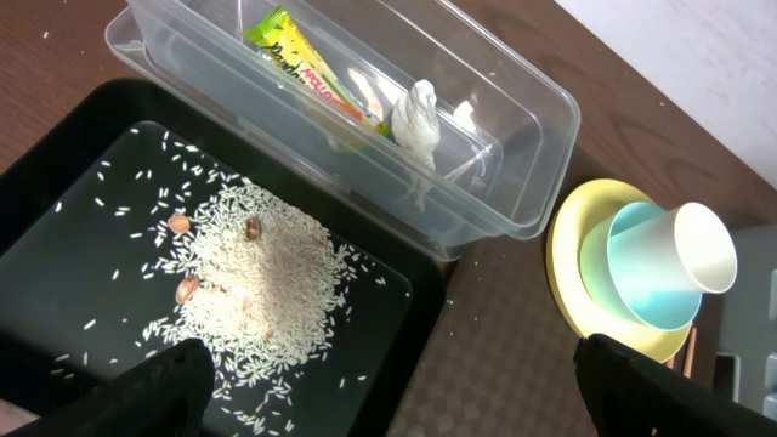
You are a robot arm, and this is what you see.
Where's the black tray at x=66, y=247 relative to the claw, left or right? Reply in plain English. Hmm, left.
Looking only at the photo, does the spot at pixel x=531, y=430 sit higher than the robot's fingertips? No.
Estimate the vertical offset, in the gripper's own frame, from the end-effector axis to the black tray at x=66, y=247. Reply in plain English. The gripper should go 5.4 cm down.
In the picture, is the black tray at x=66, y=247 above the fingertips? Yes.
